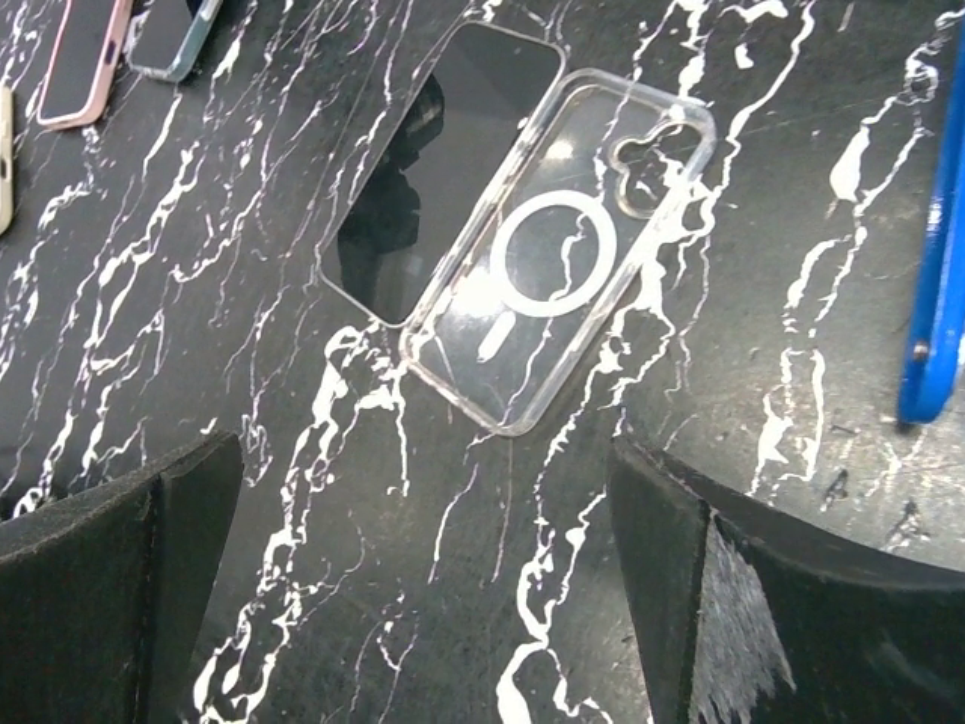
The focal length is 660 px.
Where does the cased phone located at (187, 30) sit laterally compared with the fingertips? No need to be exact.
left: 17 cm
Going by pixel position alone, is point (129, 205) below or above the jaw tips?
above
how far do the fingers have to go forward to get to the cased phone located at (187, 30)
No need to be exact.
~38 cm
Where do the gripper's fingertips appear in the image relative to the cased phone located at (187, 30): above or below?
below
